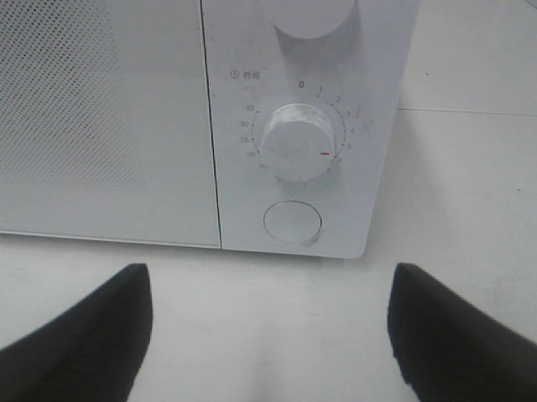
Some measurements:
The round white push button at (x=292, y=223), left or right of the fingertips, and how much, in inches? Right 0.7 inches.
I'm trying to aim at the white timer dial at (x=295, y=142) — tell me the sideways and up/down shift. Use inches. Right 0.6 inches and up 0.7 inches.
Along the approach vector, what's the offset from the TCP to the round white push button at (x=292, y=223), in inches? Roughly 5.2 inches.
